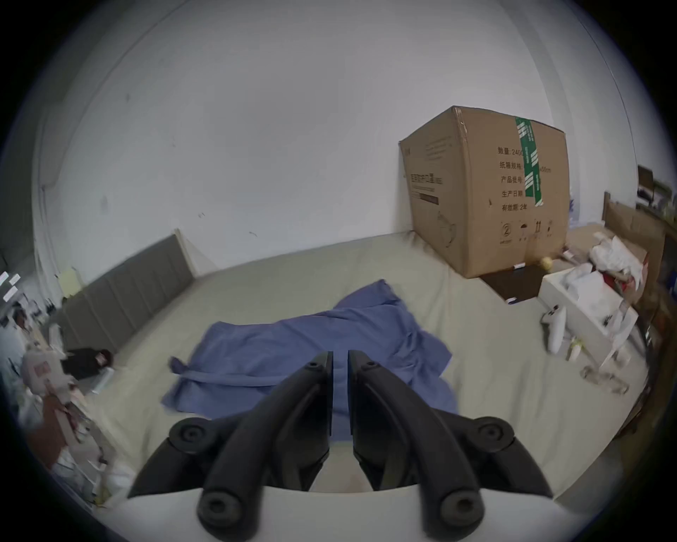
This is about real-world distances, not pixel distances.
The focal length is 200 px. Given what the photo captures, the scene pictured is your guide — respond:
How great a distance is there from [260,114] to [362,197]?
75.3 cm

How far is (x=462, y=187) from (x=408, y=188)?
0.58 m

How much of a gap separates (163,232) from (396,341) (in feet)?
5.56

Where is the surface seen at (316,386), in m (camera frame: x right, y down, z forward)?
(-0.009, 0.049, 0.076)

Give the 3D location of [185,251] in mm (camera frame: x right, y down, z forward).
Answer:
(-1104, -144, 1173)

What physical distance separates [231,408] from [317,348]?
8.73 inches

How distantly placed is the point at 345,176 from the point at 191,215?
41.00 inches

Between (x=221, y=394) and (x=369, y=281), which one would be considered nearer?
(x=221, y=394)

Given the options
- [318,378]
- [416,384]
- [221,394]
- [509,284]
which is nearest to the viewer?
[318,378]

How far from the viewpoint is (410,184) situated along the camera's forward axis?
36.88 inches

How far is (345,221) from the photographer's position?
1.09 m

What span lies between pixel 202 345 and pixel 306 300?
362 mm

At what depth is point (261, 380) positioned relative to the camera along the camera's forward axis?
35.1cm

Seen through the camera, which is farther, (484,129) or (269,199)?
(269,199)

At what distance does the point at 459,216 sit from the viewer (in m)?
0.51

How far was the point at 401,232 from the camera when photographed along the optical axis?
42.33 inches

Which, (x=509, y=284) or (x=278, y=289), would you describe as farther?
(x=278, y=289)

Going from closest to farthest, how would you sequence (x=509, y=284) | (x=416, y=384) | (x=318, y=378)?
(x=318, y=378), (x=416, y=384), (x=509, y=284)

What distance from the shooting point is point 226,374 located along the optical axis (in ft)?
1.22

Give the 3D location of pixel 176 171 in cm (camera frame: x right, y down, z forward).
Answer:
(-108.6, -67.3, 94.6)

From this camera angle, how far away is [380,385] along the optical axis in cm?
7.2

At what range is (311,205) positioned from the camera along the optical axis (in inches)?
41.67

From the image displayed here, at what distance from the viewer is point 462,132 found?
14.37 inches
